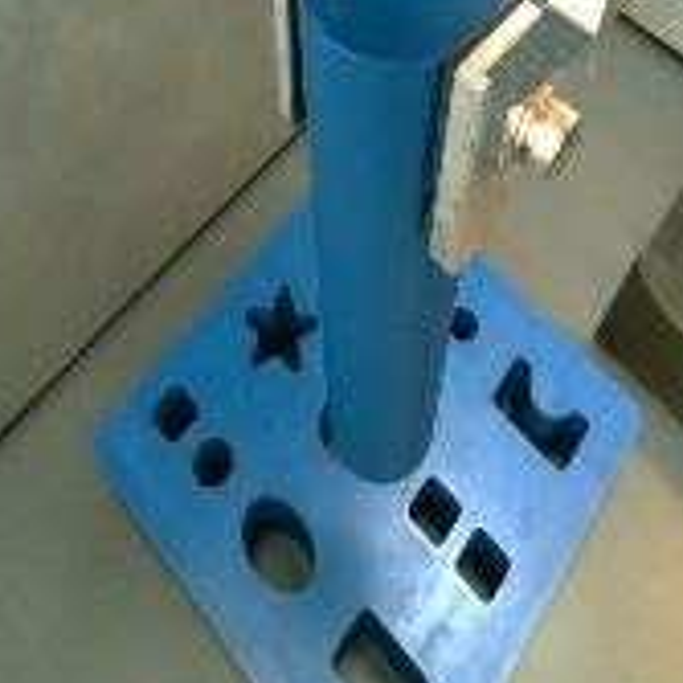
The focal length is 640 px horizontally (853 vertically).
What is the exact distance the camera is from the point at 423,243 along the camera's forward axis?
141 mm

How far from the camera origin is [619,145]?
508 millimetres

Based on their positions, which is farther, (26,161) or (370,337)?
(26,161)

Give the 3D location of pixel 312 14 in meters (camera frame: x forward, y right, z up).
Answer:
(0.113, -0.005, 0.044)

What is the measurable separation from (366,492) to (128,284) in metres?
0.207

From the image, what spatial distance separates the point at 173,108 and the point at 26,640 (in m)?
0.269

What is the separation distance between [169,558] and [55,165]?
20.5cm

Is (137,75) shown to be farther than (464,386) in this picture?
Yes

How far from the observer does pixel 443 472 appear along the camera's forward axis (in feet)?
1.177

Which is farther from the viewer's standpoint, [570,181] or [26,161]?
[570,181]

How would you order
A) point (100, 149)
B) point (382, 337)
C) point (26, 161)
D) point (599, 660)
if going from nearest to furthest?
point (382, 337) < point (599, 660) < point (26, 161) < point (100, 149)

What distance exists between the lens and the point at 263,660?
324mm

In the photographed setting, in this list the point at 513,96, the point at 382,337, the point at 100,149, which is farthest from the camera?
the point at 100,149

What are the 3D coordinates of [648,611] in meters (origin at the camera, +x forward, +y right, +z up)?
(0.381, 0.180, -0.118)

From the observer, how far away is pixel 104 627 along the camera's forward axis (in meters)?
0.375

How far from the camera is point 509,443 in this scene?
365mm

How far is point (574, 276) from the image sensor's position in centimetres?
46.3

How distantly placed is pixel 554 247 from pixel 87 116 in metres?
0.335

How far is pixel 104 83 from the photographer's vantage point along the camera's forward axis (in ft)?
1.365

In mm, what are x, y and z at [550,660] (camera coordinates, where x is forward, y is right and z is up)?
(371, 118, -135)

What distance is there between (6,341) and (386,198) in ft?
1.156

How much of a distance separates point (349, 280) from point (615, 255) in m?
0.378

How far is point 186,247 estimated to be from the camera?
470 mm
